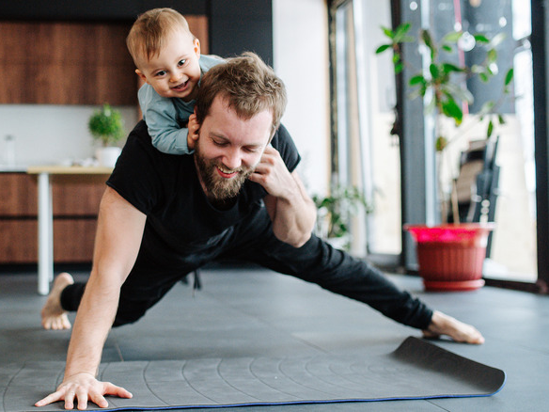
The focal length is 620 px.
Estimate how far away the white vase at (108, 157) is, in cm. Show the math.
Edge pixels: (95, 152), (121, 152)
Real size ≈ 17.2 cm
Size in the image = 121 − 95 = 26 px
Distance = focal length × real size / size in the image = 620 × 17.2 / 26 = 410.2 cm
